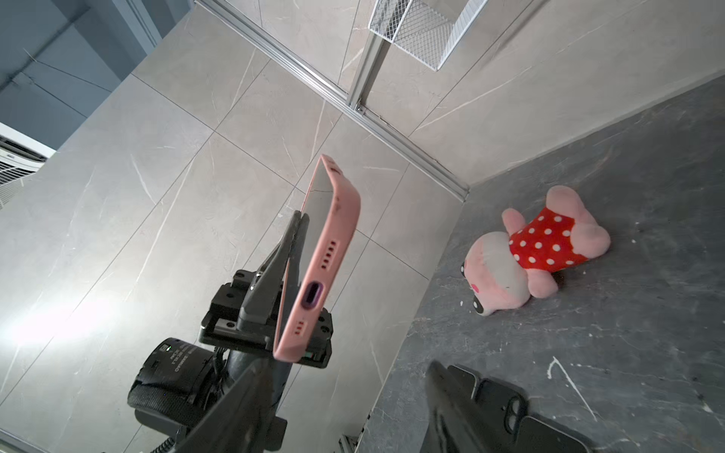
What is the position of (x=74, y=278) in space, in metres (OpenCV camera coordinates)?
(-0.596, 0.104, 0.550)

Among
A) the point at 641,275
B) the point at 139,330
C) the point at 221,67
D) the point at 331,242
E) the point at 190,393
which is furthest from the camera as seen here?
the point at 221,67

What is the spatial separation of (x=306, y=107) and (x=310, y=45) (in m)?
0.142

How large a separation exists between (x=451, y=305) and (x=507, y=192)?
0.269 meters

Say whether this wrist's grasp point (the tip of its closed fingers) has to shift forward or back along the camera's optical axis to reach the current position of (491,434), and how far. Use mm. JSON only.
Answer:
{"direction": "back", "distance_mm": 34}

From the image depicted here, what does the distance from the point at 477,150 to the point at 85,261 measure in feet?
3.122

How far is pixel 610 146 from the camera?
39.6 cm

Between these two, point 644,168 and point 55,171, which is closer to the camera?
point 644,168

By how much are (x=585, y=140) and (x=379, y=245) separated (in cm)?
47.8

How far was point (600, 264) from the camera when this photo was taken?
1.040ft

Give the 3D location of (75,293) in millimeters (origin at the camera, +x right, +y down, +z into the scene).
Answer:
(-590, 133, 546)

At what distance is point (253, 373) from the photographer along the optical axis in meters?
0.089

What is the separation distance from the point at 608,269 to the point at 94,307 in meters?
0.906

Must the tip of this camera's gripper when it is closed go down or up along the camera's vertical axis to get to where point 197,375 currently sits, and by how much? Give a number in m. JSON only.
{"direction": "down", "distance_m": 0.071}

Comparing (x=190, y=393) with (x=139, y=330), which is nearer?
(x=190, y=393)

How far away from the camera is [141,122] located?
0.631 metres

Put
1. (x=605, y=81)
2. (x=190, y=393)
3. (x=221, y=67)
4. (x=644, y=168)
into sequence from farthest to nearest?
(x=221, y=67), (x=605, y=81), (x=644, y=168), (x=190, y=393)

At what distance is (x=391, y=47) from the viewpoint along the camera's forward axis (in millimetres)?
553

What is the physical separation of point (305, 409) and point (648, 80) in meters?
0.864

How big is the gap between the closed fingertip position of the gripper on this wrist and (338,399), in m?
0.658

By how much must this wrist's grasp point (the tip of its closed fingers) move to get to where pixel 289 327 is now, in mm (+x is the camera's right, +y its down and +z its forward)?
(-23, -15, 1)

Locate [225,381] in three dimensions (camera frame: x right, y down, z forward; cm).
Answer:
(-10.6, 12.4, 21.8)

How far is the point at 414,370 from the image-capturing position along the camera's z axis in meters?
0.526

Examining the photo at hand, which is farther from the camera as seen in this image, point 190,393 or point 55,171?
point 55,171

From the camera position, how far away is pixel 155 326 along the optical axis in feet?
1.861

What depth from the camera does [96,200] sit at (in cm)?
58.3

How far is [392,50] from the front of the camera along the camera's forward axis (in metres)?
0.557
